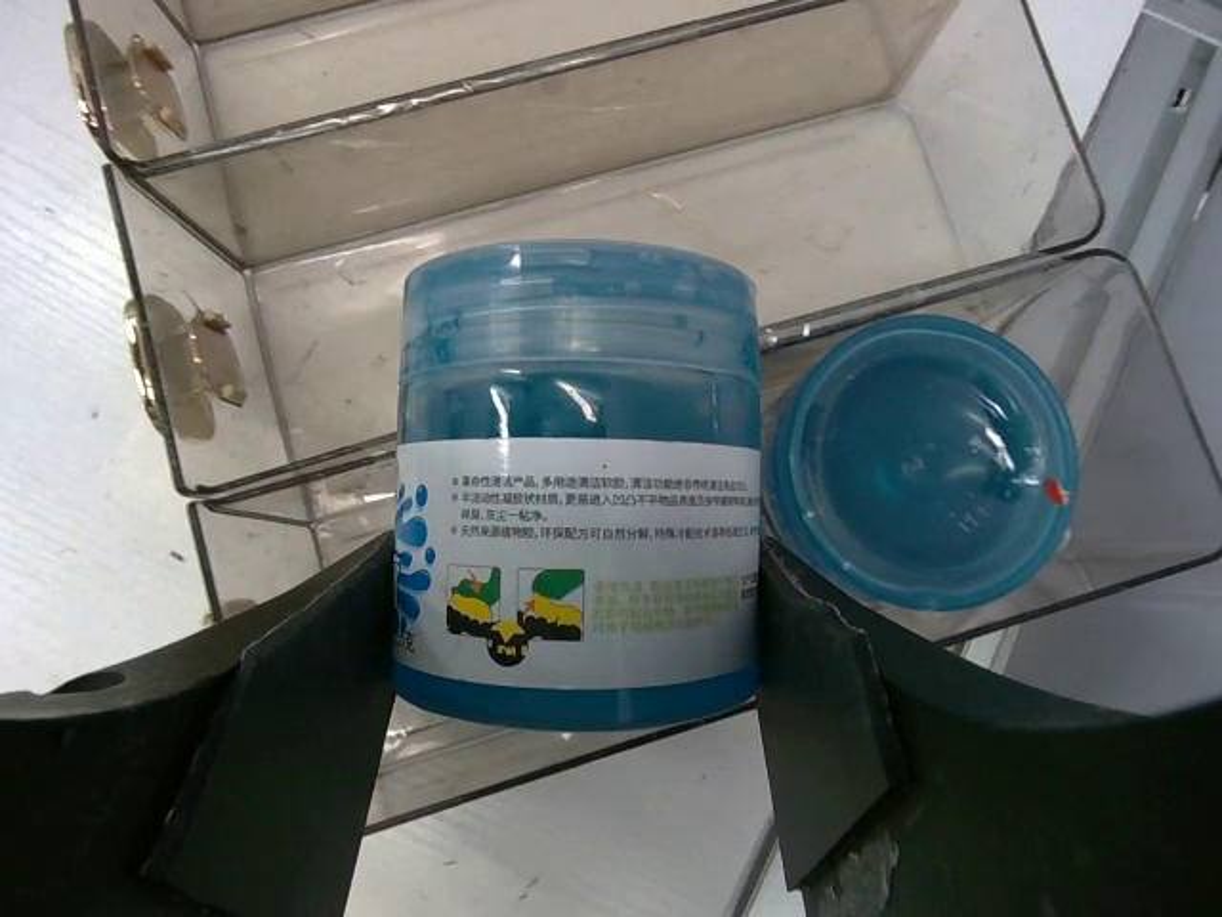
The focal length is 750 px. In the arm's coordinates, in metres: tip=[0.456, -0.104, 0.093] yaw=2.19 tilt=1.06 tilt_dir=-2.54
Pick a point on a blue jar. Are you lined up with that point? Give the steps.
Blue jar: at (579, 514)
Going straight down, the gripper lands at: (580, 552)
Gap right in the picture ≈ 0.000 m
Gap up in the picture ≈ 0.002 m
Picture right, in the arm's axes = (cos(yaw), sin(yaw)) = (cos(2.19), sin(2.19)) = (-0.580, 0.814)
Picture up, in the arm's axes = (-sin(yaw), cos(yaw)) = (-0.814, -0.580)
Move = gap right × picture right + gap up × picture up = 0.000 × (-0.580, 0.814) + 0.002 × (-0.814, -0.580) = (-0.002, -0.001) m
Target = tip + move = (0.456, -0.104) + (-0.002, -0.001) = (0.454, -0.105) m
Distance to move = √((-0.002)² + (-0.001)²) = 0.002 m
Lined up (within 0.02 m)? 0.002 < 0.02, so yes
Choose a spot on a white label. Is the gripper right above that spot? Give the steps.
White label: at (562, 562)
Going straight down, the gripper lands at: (580, 552)
Gap right in the picture ≈ -0.002 m
Gap up in the picture ≈ -0.005 m
Picture right, in the arm's axes = (cos(yaw), sin(yaw)) = (cos(2.19), sin(2.19)) = (-0.580, 0.814)
Picture up, in the arm's axes = (-sin(yaw), cos(yaw)) = (-0.814, -0.580)
Move = gap right × picture right + gap up × picture up = -0.002 × (-0.580, 0.814) + (-0.005) × (-0.814, -0.580) = (0.005, 0.001) m
Target = tip + move = (0.456, -0.104) + (0.005, 0.001) = (0.461, -0.103) m
Distance to move = √(0.005² + 0.001²) = 0.005 m
Lined up (within 0.02 m)? 0.005 < 0.02, so yes
